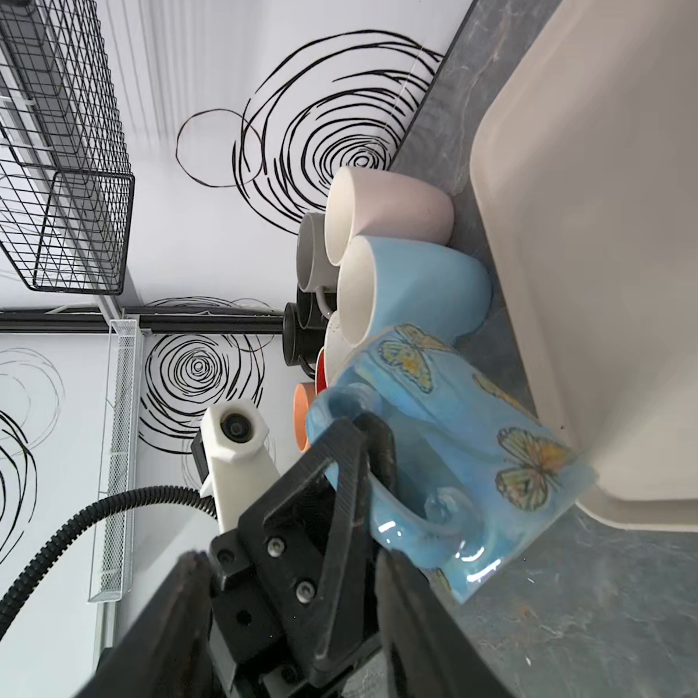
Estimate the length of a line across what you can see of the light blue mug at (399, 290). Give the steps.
Actual size ≈ 12.3 cm
Opposite edges: (337, 290), (491, 290)
Size in pixels = 491 - 337 = 154 px
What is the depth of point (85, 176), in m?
0.47
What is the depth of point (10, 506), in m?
0.69
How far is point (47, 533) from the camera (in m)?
0.69
